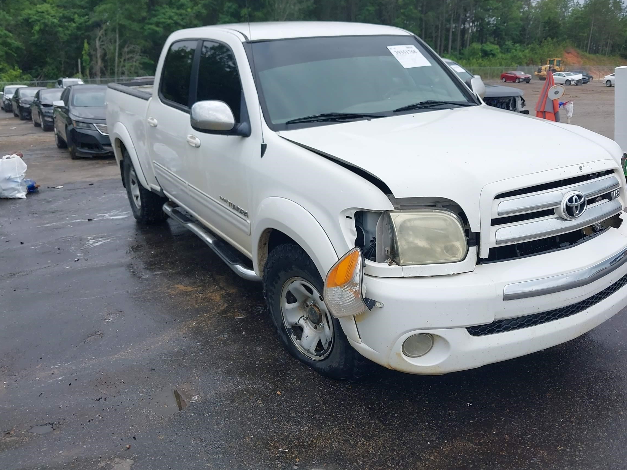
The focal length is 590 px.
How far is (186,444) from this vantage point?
118 inches

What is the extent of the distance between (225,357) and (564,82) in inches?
2010

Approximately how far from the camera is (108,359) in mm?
3920

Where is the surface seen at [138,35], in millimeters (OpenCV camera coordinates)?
(-19328, -22088, 64877)

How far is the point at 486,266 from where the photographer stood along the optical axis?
2790 millimetres

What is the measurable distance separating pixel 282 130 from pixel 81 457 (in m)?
2.09

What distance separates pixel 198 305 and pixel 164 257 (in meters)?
1.40

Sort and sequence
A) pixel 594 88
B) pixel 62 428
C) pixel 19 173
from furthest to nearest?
pixel 594 88, pixel 19 173, pixel 62 428

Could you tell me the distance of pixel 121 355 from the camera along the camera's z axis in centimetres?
396

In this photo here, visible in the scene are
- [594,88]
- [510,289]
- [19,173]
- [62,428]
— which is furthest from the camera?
[594,88]

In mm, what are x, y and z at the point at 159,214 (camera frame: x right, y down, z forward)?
(-1793, -239, 6848)

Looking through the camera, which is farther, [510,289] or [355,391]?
[355,391]

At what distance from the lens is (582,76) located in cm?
5113

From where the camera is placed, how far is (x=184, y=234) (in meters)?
6.71

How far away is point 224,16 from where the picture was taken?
226 feet

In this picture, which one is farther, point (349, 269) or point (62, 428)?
point (62, 428)

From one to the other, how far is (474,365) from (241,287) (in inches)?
104

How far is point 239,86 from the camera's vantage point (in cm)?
397

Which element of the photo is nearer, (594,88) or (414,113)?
(414,113)

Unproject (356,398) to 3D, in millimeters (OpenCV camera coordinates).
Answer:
(241, 918, 3292)

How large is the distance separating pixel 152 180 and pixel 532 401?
416 cm

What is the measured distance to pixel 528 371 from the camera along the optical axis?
3.48 meters

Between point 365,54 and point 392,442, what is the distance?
8.82ft
